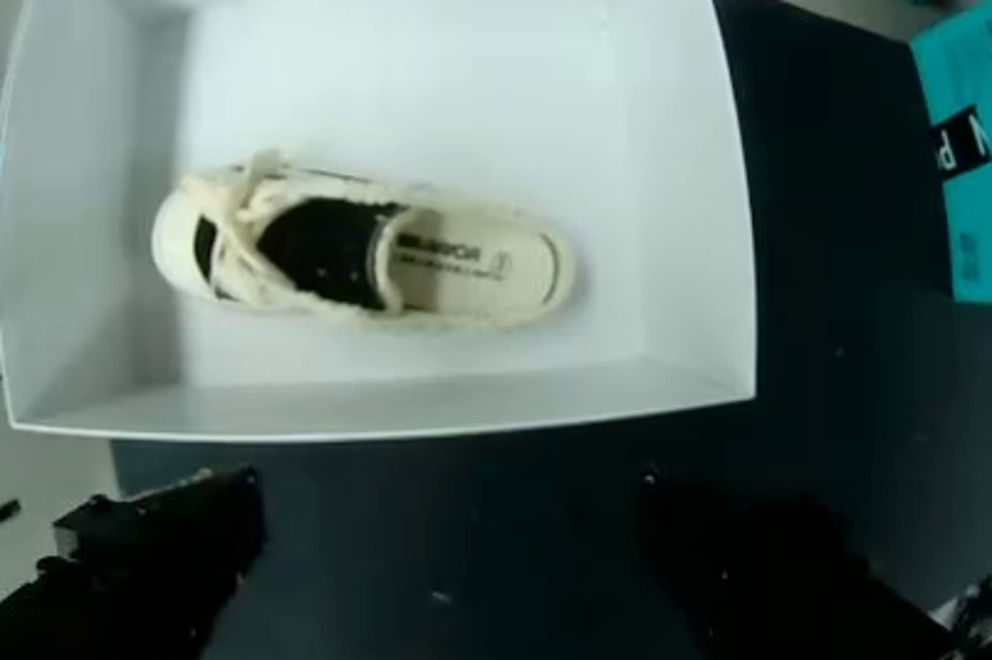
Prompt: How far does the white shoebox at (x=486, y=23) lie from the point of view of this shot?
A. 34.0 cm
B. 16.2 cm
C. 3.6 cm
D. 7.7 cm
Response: A

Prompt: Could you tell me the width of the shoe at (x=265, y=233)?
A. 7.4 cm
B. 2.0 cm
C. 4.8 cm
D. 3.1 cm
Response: A

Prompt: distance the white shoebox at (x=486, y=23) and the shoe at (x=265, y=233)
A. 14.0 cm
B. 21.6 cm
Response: B

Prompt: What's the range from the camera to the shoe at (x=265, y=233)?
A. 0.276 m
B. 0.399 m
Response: A

